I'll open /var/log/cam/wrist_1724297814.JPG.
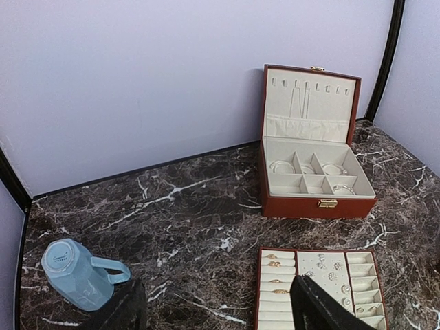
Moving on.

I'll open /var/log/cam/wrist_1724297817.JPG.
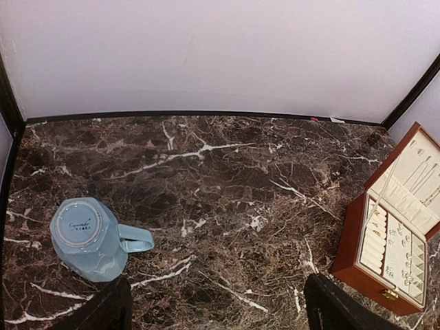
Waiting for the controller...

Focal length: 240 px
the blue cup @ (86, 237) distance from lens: 7 inches
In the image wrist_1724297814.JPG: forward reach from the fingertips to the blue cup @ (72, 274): 4 inches
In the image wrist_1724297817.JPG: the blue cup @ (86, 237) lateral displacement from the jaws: 5 inches to the left
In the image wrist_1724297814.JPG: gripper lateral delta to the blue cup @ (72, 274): 7 inches to the left
